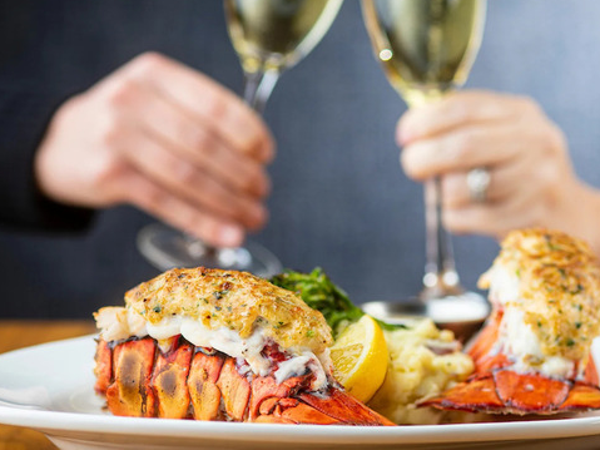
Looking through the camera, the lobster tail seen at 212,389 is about 22 inches away.
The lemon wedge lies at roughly 24 inches from the camera.
